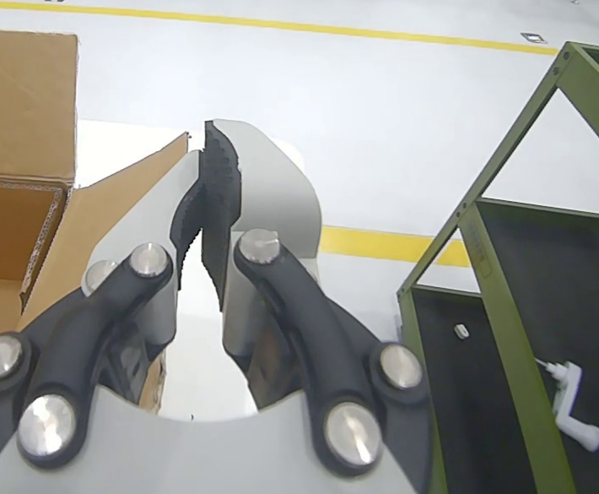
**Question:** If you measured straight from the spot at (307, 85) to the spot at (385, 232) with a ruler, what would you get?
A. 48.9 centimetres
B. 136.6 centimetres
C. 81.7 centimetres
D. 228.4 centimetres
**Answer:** C.

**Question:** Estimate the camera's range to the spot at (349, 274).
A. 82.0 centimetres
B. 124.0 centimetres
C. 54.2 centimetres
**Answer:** B.

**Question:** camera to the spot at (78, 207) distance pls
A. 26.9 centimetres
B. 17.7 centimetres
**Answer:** A.

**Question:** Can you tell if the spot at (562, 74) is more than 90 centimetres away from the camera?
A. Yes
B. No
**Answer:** B.

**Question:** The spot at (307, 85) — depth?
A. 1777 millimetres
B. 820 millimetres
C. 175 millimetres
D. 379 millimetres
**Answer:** A.

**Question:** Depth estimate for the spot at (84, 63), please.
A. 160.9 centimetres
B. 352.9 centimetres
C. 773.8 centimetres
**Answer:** A.

